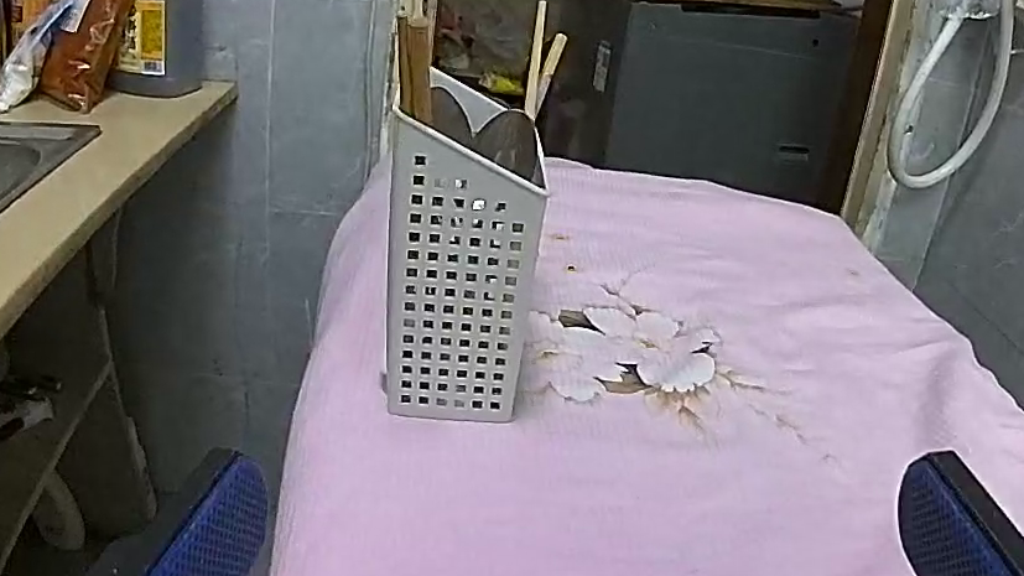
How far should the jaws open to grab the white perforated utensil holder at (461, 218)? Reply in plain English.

That'd be about 0.071m.

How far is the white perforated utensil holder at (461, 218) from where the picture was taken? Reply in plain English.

Estimated at 0.357m.

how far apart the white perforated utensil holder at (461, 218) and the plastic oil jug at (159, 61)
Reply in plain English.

Somewhere around 0.660m.

